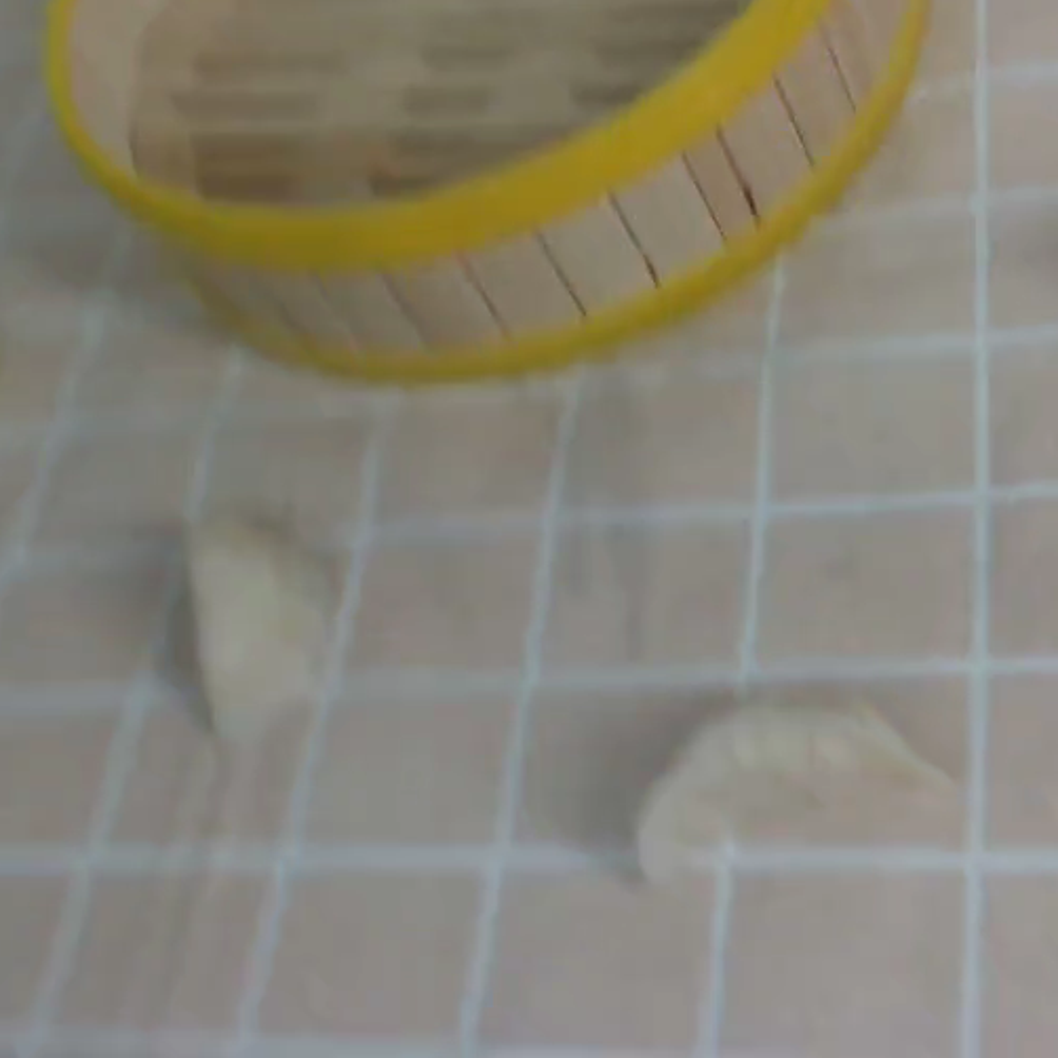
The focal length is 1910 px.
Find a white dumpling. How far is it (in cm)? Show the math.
Position in the image: (791, 785)
Edge pixels: (642, 812), (897, 732)
Apparent size = sqrt((897 - 642)^2 + (812 - 732)^2) = 267 px
Physical size: about 5.2 cm
Depth = focal length * physical size / apparent size = 1910 * 5.2 / 267 = 37.2 cm
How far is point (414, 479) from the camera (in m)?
0.464
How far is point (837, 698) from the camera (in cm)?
39.6
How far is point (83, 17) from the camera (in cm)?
51.4
